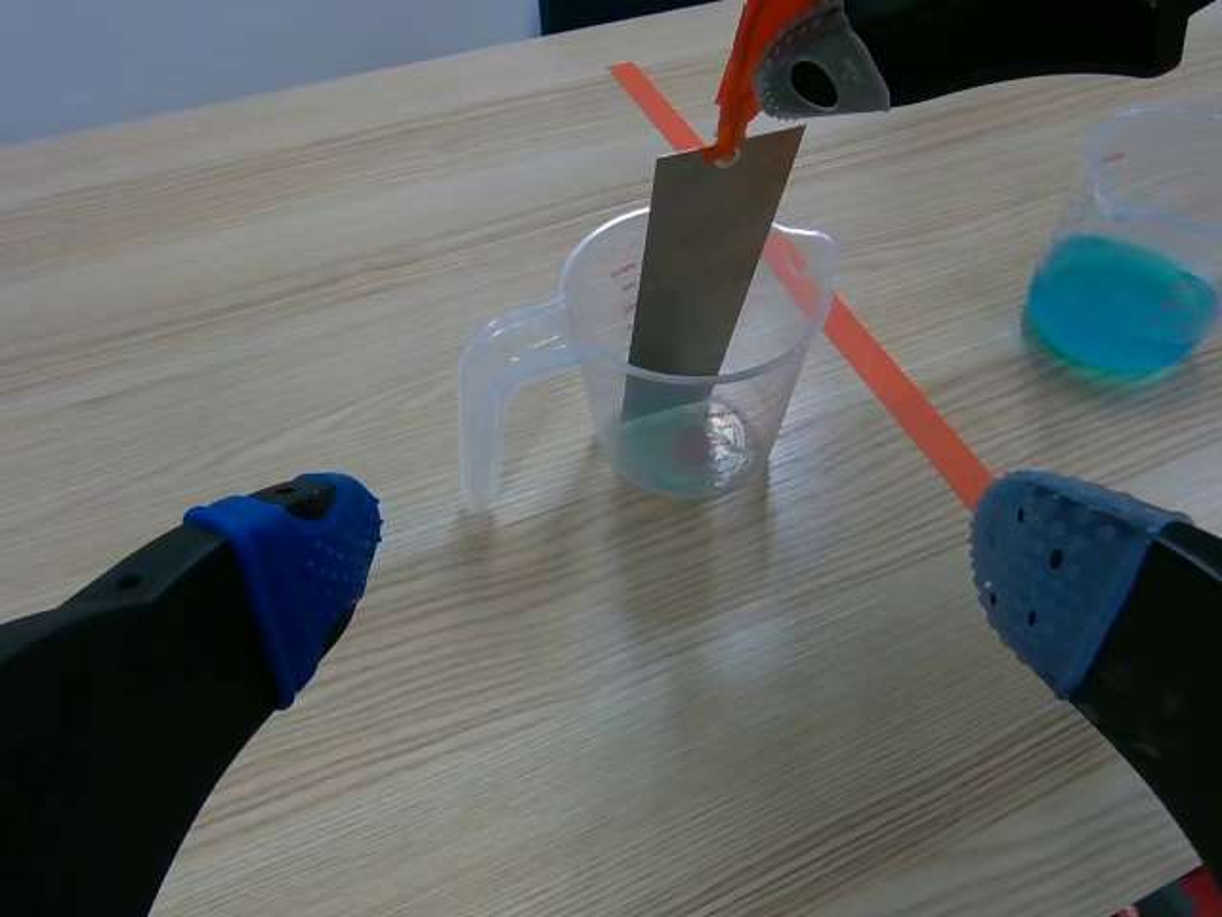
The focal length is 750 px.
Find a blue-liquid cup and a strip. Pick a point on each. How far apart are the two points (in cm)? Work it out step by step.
Blue-liquid cup: at (1121, 300), depth ≈ 31.2 cm
Strip: at (898, 392), depth ≈ 34.1 cm
Difference in the image plane ≈ 9.1 cm
Depth difference = 34.1 − 31.2 = 2.9 cm
Straight-line distance = √(difference in the image plane² + depth difference²) = √(9.1² + 2.9²) = 9.6 cm
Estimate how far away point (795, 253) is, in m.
0.28
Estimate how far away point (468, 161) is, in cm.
44.3
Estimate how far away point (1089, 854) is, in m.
0.23
